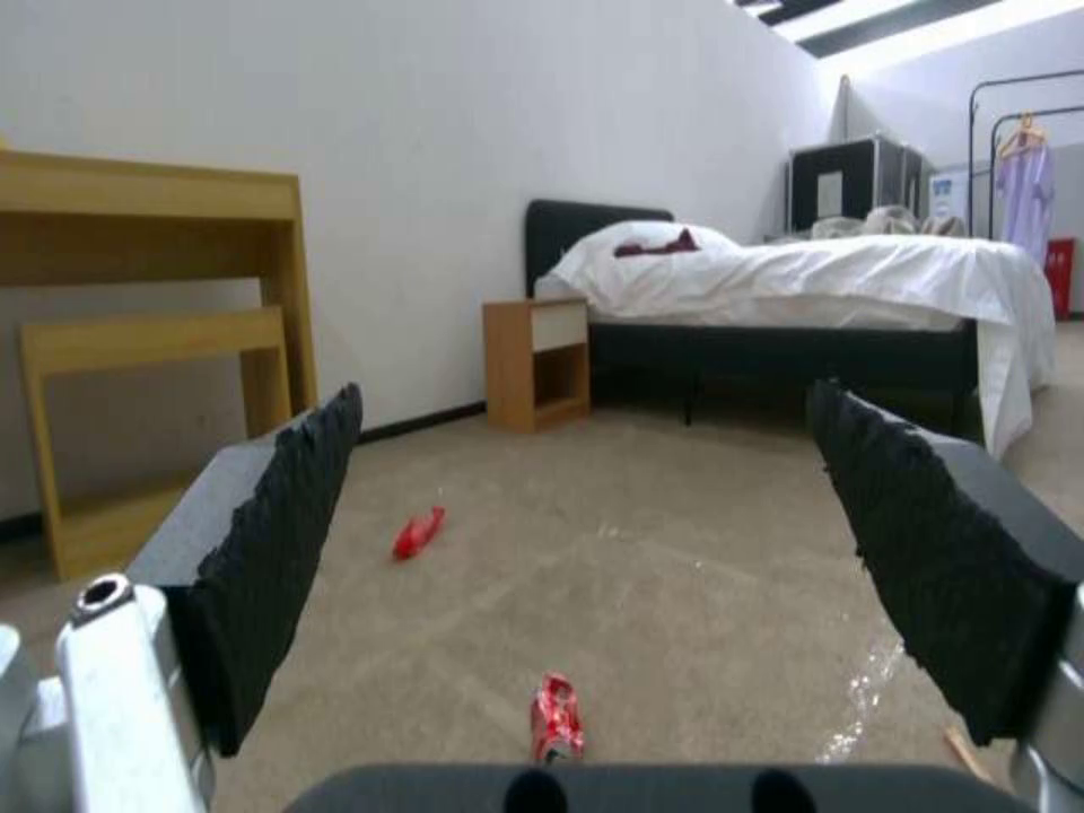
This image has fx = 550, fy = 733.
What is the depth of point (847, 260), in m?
1.879
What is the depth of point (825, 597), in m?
1.113
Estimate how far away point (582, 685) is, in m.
0.917
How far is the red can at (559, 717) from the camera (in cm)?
78.7
